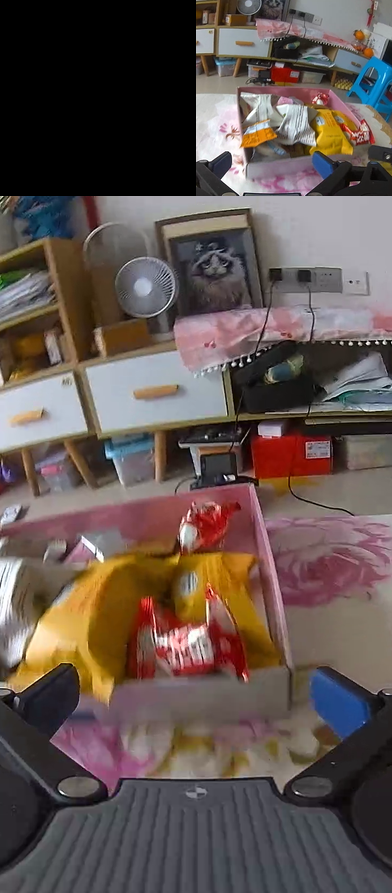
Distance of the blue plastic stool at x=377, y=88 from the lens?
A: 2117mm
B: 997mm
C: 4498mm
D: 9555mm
B
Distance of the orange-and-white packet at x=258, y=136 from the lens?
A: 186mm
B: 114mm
A
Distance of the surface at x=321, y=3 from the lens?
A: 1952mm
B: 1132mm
B
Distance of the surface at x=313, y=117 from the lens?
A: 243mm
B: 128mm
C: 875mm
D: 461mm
A
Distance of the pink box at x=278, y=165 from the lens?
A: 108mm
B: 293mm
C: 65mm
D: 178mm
D
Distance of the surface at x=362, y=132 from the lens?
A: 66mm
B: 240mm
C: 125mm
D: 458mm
B
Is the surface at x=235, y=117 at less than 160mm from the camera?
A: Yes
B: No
B
